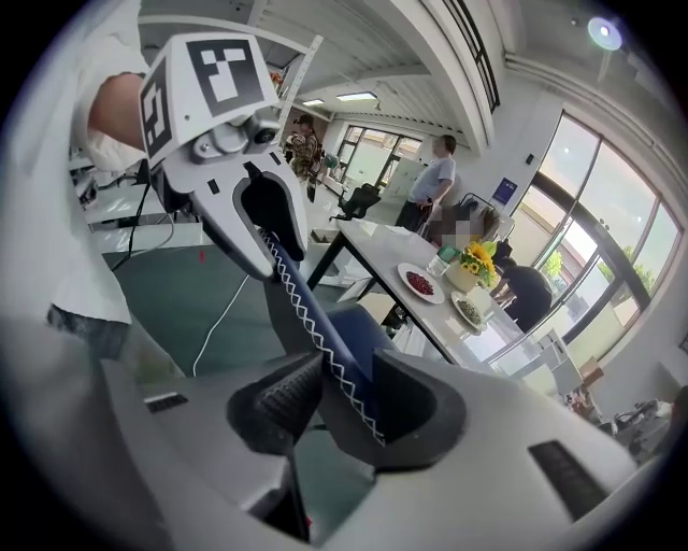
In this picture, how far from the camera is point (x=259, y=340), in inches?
33.1
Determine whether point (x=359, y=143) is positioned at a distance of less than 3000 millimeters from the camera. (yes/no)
no
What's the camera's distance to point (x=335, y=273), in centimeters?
158.3
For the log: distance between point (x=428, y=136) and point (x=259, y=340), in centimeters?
489.9
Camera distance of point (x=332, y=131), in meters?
5.198
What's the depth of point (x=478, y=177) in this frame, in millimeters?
2394
